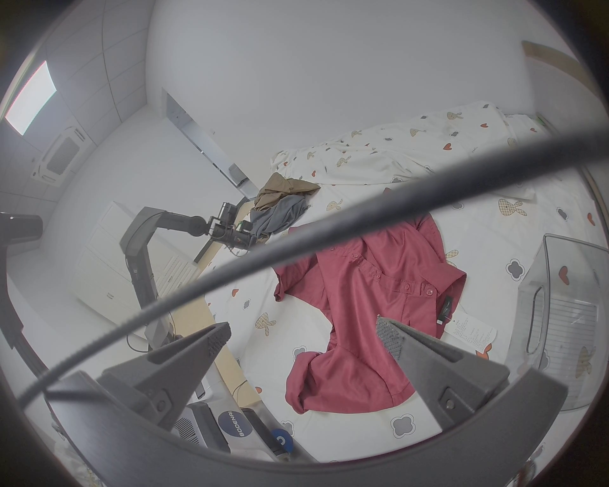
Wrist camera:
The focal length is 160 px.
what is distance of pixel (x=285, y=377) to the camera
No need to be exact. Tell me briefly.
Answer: Somewhere near 35 centimetres.
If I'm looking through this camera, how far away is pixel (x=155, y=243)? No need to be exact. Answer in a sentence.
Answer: It's roughly 203 centimetres from the lens.
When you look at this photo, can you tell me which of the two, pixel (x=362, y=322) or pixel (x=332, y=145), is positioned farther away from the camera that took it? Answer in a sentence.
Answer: That would be pixel (x=332, y=145).
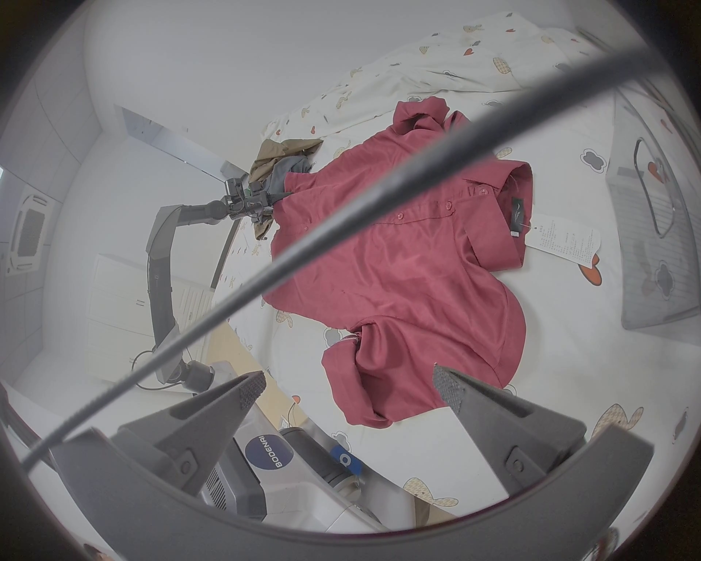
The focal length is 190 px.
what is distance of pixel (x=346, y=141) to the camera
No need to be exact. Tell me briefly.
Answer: Somewhere near 55 centimetres.
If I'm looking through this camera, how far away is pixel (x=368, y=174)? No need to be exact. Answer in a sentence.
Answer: It's roughly 39 centimetres from the lens.
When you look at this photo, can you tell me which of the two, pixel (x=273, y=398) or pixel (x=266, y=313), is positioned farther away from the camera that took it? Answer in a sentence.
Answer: That would be pixel (x=273, y=398).
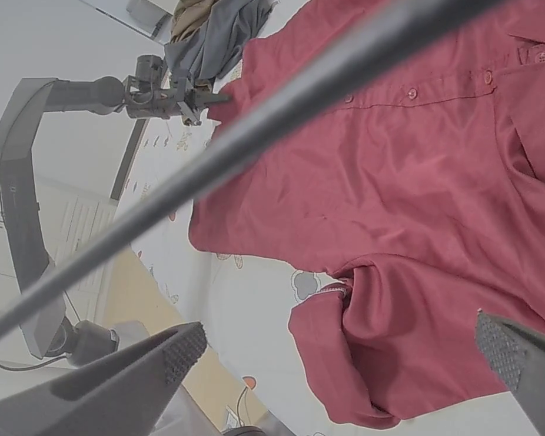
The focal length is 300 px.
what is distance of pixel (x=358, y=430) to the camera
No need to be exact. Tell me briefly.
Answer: Somewhere near 27 centimetres.
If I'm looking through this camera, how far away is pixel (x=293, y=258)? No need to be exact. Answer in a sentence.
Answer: It's roughly 36 centimetres from the lens.
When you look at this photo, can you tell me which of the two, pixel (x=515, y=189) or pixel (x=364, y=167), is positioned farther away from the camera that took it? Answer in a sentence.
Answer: That would be pixel (x=364, y=167).
